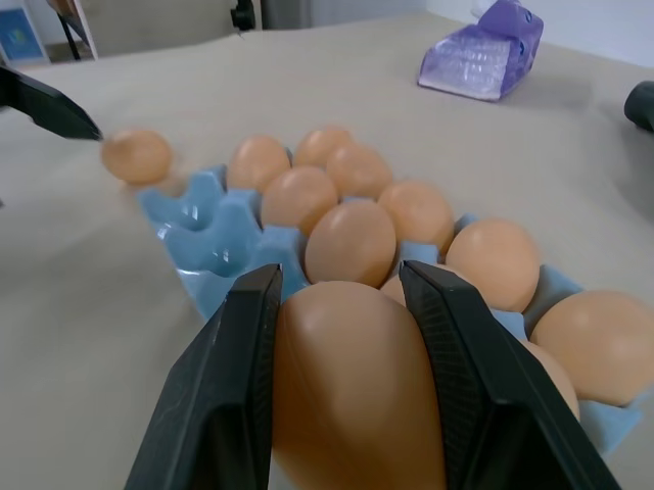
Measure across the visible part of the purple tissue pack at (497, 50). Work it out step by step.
True size ~ 14.4 cm
Edge pixels: (441, 90), (540, 20)
Apparent size = sqrt((540 - 441)**2 + (90 - 20)**2) = 121 px
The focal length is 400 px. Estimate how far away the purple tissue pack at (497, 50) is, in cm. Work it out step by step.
Distance from the camera = focal length * true size / apparent size = 400 * 14.4 / 121 = 47.6 cm
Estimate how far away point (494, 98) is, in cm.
44.5
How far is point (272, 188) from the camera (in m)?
0.220
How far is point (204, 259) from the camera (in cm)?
21.4
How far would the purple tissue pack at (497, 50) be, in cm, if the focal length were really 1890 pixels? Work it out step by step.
Distance from the camera = focal length * true size / apparent size = 1890 * 14.4 / 121 = 224.9 cm
